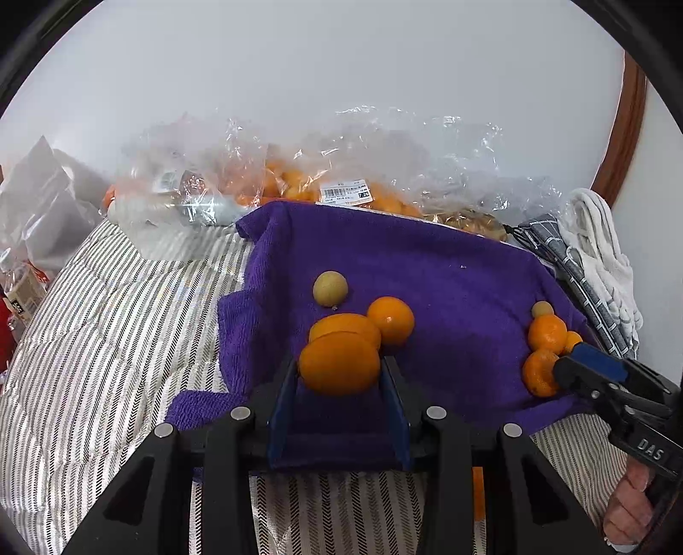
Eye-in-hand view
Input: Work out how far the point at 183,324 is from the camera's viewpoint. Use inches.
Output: 6.2 inches
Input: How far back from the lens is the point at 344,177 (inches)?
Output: 11.4 inches
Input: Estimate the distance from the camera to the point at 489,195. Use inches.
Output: 11.3 inches
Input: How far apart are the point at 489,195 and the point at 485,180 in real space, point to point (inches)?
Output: 1.0 inches
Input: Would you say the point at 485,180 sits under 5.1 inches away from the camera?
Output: no
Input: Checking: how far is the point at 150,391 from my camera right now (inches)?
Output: 4.7 inches
